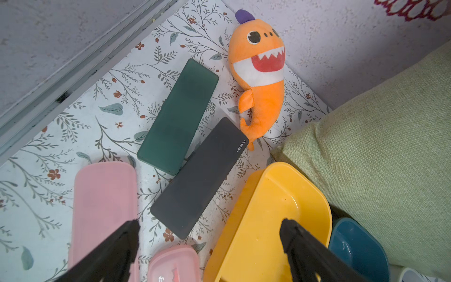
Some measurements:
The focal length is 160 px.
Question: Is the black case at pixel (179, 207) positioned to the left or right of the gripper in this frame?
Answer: Left, that's it.

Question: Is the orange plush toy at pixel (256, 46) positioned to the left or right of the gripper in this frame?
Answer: Right, that's it.

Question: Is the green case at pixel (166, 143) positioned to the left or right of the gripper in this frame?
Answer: Left, that's it.

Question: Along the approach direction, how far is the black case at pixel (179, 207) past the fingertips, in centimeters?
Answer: It's 10.7 centimeters.

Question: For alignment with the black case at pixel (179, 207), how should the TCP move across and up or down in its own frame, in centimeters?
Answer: Shift 5.3 centimeters left and 10.4 centimeters down.

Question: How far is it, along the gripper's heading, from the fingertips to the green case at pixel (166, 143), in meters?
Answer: It's 0.159 meters.

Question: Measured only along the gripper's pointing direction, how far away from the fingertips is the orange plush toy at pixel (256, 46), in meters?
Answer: 0.244 meters in the pointing direction.

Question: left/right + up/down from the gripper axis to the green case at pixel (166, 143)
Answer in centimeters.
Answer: Go 7.6 centimeters left and 3.0 centimeters down.

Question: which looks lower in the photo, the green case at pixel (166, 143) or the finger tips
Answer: In the photo, the finger tips appear lower than the green case at pixel (166, 143).

